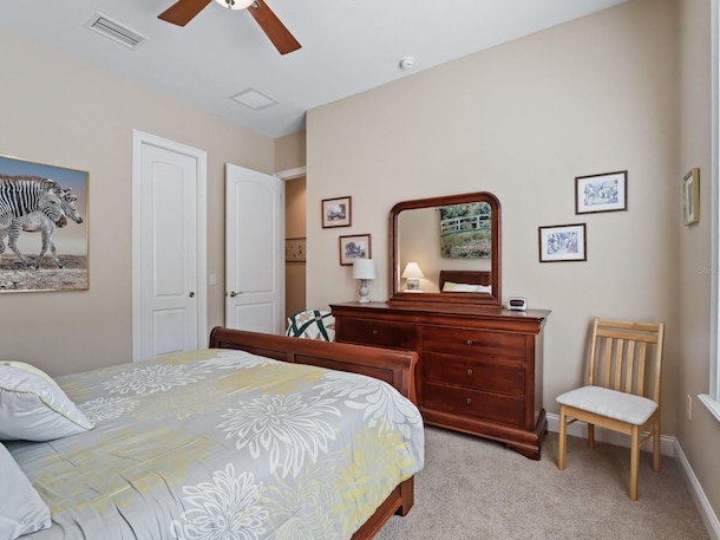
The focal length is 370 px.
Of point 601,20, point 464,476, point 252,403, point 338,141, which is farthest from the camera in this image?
point 338,141

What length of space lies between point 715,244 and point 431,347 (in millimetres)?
1594

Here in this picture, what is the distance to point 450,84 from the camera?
9.94 feet

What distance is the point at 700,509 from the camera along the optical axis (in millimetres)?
1662

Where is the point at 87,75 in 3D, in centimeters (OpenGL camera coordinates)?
(-222, 159, -301)

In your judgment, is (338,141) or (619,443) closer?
(619,443)

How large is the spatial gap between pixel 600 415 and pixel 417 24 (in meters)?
2.72

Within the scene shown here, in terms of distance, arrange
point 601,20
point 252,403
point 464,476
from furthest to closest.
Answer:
point 601,20, point 464,476, point 252,403

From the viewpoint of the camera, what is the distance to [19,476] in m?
0.75

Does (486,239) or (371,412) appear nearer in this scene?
(371,412)

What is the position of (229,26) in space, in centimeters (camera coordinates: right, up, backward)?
(-92, 172, -259)

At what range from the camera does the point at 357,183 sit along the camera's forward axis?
11.7 feet

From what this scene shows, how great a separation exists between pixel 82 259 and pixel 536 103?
3722mm

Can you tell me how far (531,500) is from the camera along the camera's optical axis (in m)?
1.81

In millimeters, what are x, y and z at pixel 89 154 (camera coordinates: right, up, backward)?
(-2219, 948, -3021)

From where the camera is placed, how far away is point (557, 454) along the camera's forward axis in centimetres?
226

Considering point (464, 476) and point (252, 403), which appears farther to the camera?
point (464, 476)

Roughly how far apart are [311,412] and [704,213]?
6.66ft

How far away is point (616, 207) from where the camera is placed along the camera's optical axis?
238cm

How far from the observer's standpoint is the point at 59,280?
9.32ft

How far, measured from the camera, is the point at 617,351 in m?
2.28

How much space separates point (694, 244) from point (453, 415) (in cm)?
170

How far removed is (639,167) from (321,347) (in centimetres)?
230
